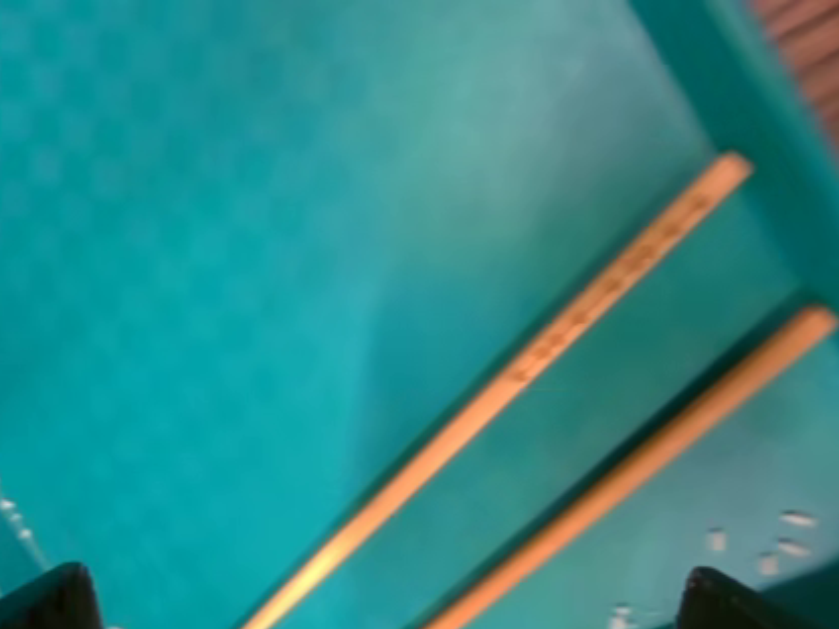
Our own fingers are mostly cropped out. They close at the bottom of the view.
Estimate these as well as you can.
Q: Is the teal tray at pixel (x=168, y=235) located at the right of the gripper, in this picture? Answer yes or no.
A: No.
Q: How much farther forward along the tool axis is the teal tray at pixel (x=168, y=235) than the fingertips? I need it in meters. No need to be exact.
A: 0.13m more.
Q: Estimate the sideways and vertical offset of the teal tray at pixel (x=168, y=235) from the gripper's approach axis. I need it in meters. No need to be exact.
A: It's 0.07m to the left and 0.02m up in the gripper's frame.
